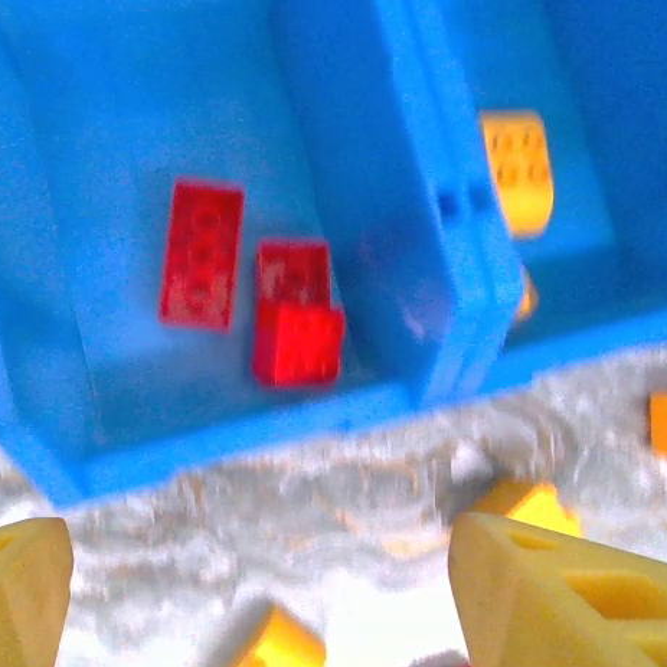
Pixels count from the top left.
### A tight bounding box around the yellow brick seen at (513, 136) must grow to also include the red lego seen at (203, 239). Which side edge has to be pushed outward, the left or right one?
left

### Which side of the yellow brick seen at (513, 136) do I nudge, left or right, so it ends up closer to the middle of the image?
right

### To drag the blue bin seen at (65, 103) toward the middle of the image, which side of it do you hold, left or right?
right

### Should a planner that only sees the left half of the picture be able to grasp the red lego seen at (203, 239)?
yes

